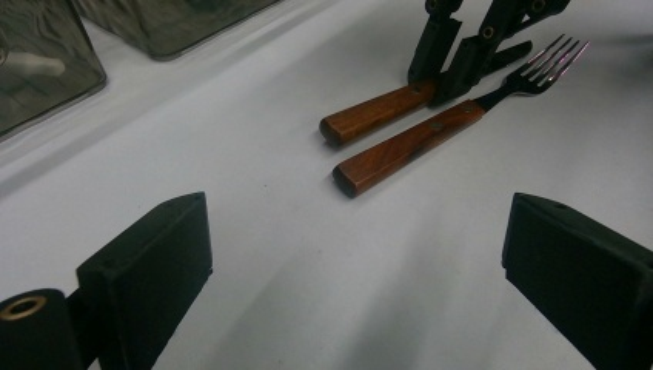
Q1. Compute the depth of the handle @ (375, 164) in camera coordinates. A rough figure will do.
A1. About 16 centimeters.

